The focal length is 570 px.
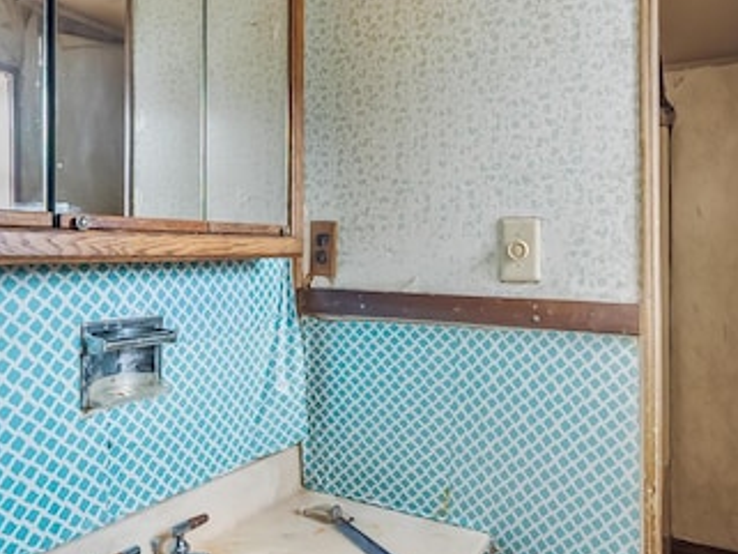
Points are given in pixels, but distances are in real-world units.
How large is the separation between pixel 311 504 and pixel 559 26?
1.04 metres

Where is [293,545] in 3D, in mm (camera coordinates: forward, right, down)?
(1065, -132, 464)

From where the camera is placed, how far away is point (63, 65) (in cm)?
75

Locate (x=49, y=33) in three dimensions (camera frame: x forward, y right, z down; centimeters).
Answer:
(73, -42, -33)

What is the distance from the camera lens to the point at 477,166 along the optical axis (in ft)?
3.47

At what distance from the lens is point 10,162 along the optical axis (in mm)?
695

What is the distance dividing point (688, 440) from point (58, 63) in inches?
105

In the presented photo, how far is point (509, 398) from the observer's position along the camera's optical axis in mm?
1059

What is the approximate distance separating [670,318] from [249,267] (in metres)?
2.07

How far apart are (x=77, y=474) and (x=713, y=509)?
2.53 meters

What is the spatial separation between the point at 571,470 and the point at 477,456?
17 cm

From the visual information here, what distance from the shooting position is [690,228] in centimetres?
240

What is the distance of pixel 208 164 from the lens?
0.99 metres

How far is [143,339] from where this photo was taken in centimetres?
94

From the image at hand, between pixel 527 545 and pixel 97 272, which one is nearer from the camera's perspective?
pixel 97 272

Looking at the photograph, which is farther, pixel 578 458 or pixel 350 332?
pixel 350 332

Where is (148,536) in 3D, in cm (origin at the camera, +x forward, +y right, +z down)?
(98, -36, 41)

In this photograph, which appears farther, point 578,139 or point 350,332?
point 350,332

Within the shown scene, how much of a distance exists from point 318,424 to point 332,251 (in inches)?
14.8

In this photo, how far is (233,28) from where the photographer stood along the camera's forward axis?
40.3 inches

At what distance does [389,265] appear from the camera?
3.82ft
